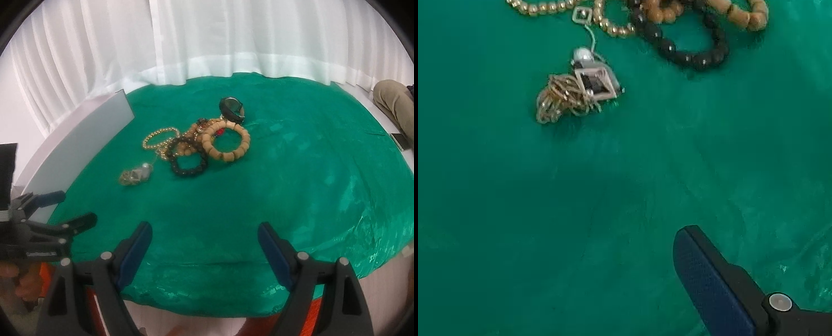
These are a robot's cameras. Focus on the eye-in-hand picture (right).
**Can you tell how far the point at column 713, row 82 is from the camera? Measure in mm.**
216 mm.

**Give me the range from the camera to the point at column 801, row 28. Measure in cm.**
26.2 cm.

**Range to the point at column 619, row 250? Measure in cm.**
16.2 cm.

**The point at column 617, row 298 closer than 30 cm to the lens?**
Yep.

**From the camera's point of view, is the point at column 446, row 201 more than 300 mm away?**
Nope.

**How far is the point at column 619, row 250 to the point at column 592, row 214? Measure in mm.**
22 mm.

